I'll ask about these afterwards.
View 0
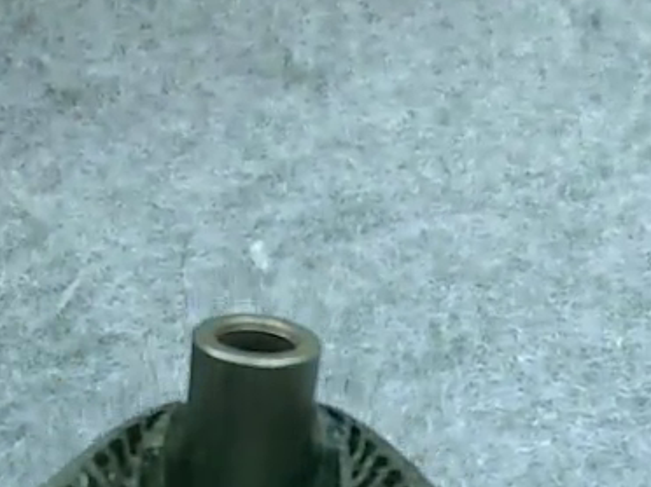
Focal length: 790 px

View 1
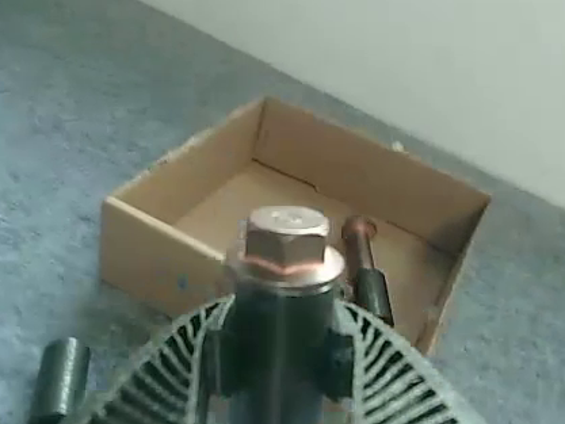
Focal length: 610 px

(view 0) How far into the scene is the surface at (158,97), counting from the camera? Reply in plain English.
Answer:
The distance between the camera and the surface at (158,97) comes out to 0.241 m.
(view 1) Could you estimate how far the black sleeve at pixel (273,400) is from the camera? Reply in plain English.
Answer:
The range from the camera to the black sleeve at pixel (273,400) is 0.111 m.
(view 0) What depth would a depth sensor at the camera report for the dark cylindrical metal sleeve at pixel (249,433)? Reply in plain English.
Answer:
Looking through the camera, the dark cylindrical metal sleeve at pixel (249,433) is about 0.103 m away.
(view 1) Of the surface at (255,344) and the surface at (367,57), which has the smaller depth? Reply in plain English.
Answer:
Between the surface at (255,344) and the surface at (367,57), the one that comes first in depth is the surface at (255,344).
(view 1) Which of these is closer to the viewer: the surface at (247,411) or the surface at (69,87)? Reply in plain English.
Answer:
Between the surface at (69,87) and the surface at (247,411), the nearer to the camera turns out to be the surface at (247,411).
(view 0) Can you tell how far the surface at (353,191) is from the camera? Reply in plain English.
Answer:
The estimated depth of the surface at (353,191) from the camera is 0.230 m.
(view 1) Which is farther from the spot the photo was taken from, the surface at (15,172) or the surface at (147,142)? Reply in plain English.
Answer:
Comparing the surface at (15,172) with the surface at (147,142), the object at greater depth is the surface at (147,142).
